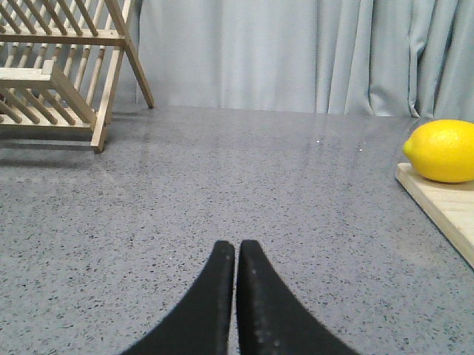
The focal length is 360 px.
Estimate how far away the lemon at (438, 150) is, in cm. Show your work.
Real size ~ 6.1 cm
Opposite edges: (438, 120), (438, 180)
Apparent size = 180 - 120 = 60 px
Depth = focal length * real size / apparent size = 360 * 6.1 / 60 = 36.6 cm
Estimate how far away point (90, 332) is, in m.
0.207
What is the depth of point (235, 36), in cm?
73.3
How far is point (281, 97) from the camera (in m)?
0.754
